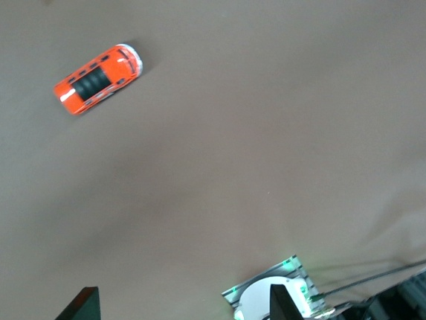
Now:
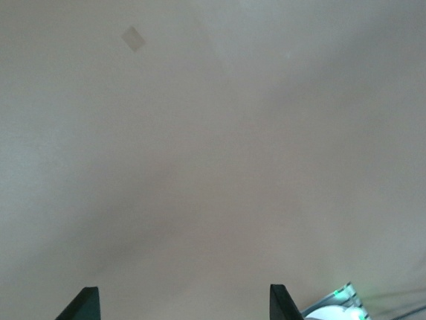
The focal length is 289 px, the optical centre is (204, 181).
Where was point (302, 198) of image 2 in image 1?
[243, 171]
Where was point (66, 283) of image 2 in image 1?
[5, 249]
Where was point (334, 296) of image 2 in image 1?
[280, 267]
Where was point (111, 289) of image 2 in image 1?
[53, 256]
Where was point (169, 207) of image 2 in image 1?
[103, 177]
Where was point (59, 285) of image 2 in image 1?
out of view
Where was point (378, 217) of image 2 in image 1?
[325, 193]
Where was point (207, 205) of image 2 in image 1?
[143, 177]
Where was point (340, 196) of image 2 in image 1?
[285, 171]
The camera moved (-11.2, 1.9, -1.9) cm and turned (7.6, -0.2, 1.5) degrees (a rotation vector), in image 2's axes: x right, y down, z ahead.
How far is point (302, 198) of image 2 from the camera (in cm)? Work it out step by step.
Match in image 1: (243, 171)
Lens distortion: small
With the camera's turn undone = (243, 171) rotated by (-7.6, 0.2, -1.5) degrees = (244, 208)
Disparity in x = 244 − 302 = -58 px
Pixels from centre = 244 − 204 = 40 px
Depth = (focal length × move right − pixels from centre × move ahead) ÷ disparity = (289 × (-11.2) − 40 × (-1.9)) ÷ (-58) = (-3236.8 − (-76)) ÷ (-58) = -3160.8 ÷ (-58) = 54.5 cm
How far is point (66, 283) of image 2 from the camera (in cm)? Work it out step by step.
Match in image 1: (5, 249)
Lens distortion: small
With the camera's turn undone = (5, 249) rotated by (-7.6, 0.2, -1.5) degrees = (0, 296)
Disparity in x = 0 − 66 = -66 px
Pixels from centre = 0 − 204 = -204 px
Depth = (focal length × move right − pixels from centre × move ahead) ÷ disparity = (289 × (-11.2) − (-204) × (-1.9)) ÷ (-66) = (-3236.8 − 387.6) ÷ (-66) = -3624.4 ÷ (-66) = 54.9 cm
